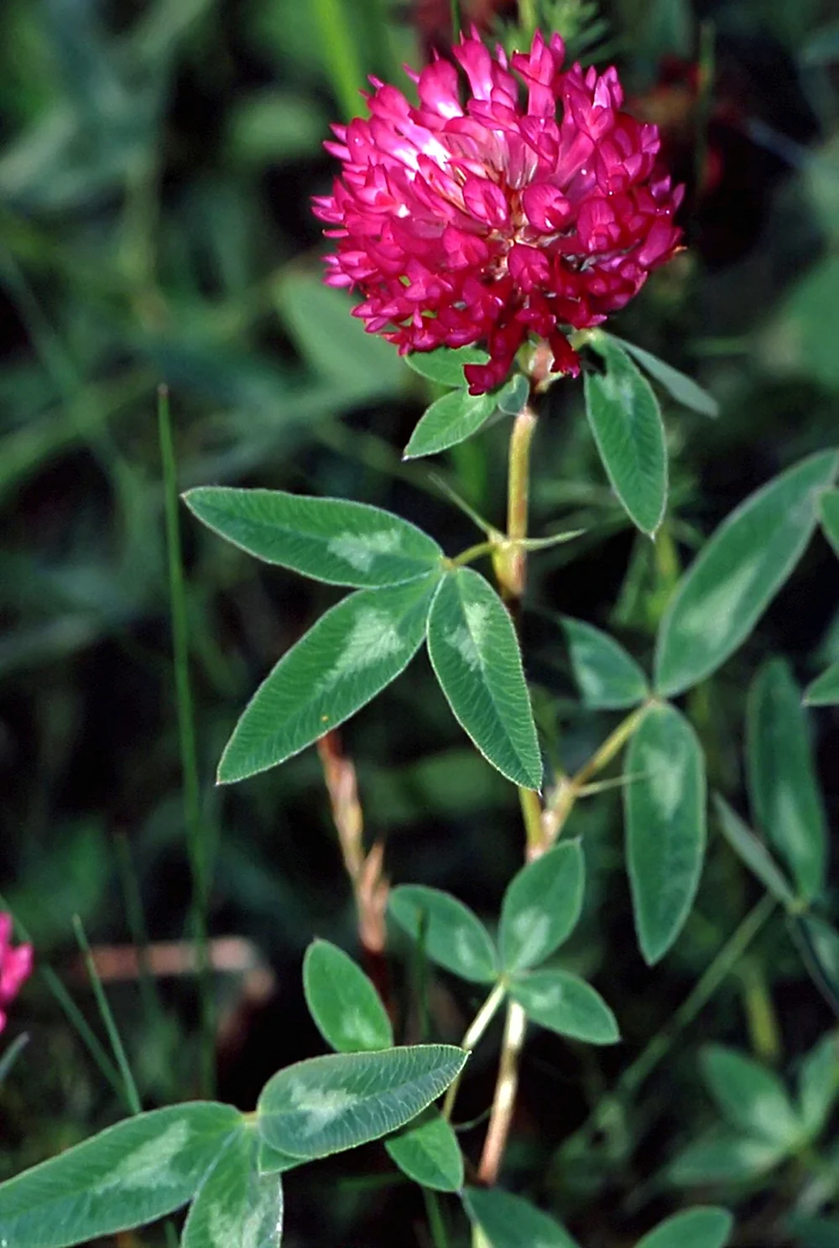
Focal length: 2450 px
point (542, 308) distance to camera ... 206 millimetres.
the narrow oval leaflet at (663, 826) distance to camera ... 238 millimetres.
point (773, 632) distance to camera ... 313 millimetres.
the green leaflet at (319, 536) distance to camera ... 221 millimetres.
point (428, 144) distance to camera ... 217 millimetres.
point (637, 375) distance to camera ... 219 millimetres.
